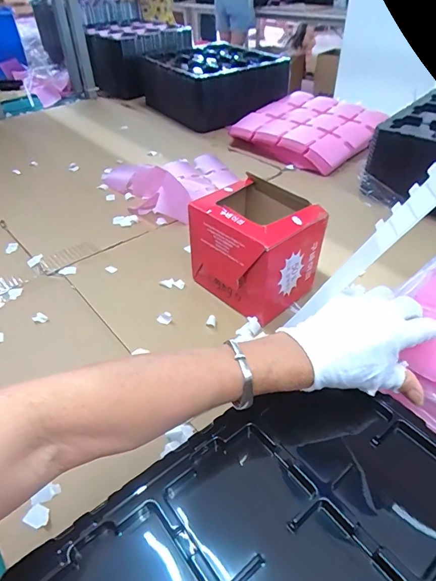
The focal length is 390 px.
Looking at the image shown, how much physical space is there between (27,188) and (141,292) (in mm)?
605

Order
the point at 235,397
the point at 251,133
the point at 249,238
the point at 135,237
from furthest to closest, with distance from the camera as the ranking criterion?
the point at 251,133, the point at 135,237, the point at 249,238, the point at 235,397

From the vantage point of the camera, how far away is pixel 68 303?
2.036ft

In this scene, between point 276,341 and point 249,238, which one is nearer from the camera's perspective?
point 276,341

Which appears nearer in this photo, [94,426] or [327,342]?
[94,426]

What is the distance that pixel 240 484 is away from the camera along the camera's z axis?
1.308 feet

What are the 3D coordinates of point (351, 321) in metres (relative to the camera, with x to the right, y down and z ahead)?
(0.123, 0.028, 0.360)

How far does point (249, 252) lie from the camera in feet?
1.60

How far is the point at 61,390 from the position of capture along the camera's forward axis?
0.27m

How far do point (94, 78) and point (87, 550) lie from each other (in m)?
1.53

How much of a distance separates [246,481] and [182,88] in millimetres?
1048

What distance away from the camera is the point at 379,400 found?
38.8 cm

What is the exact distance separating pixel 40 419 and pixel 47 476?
49 mm

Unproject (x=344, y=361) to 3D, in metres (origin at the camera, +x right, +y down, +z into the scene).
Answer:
(0.107, 0.060, 0.329)

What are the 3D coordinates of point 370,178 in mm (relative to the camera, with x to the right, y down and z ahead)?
(319, -234, 816)

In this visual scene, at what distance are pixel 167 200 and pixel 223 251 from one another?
12.36 inches

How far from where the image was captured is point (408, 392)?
1.186 ft

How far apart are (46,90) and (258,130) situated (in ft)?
3.02

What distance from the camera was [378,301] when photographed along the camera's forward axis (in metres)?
0.38

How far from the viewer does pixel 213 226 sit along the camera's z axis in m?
0.52

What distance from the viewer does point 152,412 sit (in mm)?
287

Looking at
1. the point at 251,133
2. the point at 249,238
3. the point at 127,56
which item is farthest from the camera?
the point at 127,56
